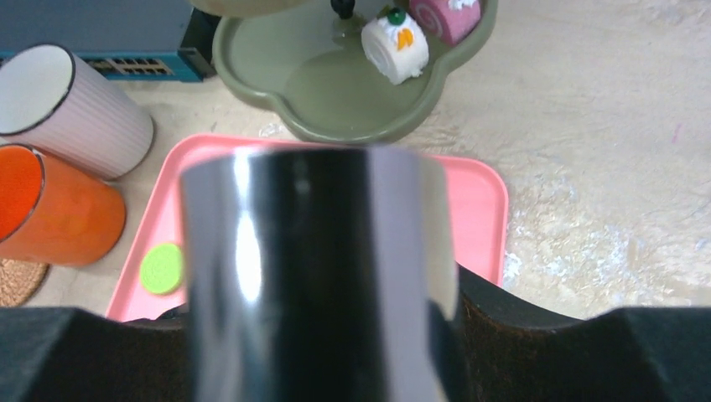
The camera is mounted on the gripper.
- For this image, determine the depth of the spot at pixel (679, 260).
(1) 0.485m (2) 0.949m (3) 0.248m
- 3
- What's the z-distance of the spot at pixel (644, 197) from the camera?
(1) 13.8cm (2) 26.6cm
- 2
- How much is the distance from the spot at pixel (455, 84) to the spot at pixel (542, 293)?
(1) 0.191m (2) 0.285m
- 1
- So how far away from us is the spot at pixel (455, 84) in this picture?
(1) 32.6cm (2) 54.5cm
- 1
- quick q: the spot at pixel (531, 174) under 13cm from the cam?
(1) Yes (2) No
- 2
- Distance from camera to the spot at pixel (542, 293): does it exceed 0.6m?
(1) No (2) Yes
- 1
